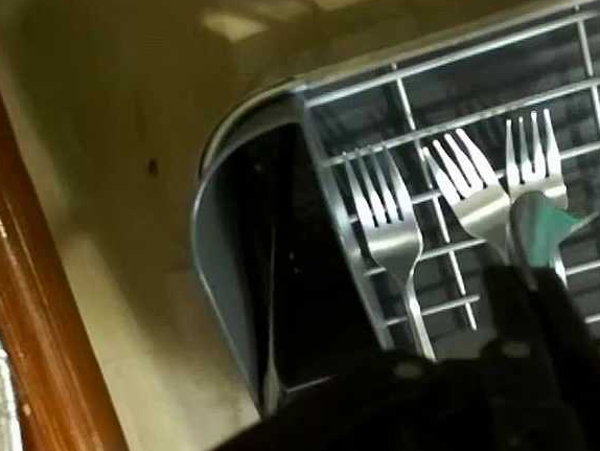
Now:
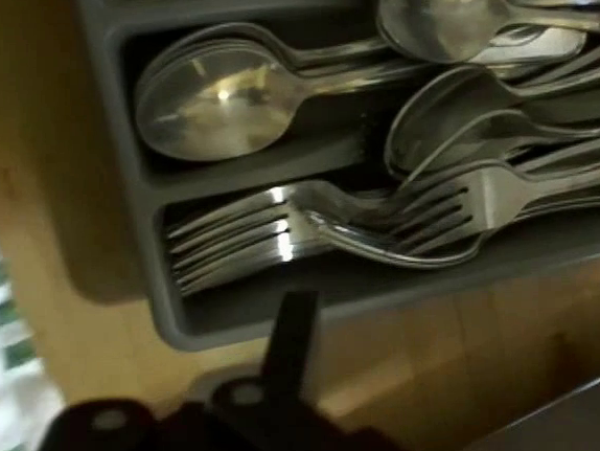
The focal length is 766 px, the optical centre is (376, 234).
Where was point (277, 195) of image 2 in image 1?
out of view
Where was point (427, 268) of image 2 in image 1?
out of view
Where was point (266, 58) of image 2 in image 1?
out of view
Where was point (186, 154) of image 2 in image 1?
out of view
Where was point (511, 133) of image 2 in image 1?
out of view
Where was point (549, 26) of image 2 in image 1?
out of view
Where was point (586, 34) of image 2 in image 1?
out of view
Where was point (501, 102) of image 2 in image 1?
out of view
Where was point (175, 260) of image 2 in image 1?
out of view
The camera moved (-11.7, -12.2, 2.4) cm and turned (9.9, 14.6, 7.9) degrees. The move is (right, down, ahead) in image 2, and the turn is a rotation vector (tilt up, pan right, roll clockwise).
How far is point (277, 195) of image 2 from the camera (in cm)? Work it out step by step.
In image 1: out of view, so can't triangulate
Depth ≈ 29.5 cm
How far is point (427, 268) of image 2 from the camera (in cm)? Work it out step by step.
In image 1: out of view, so can't triangulate
Depth ≈ 31.6 cm
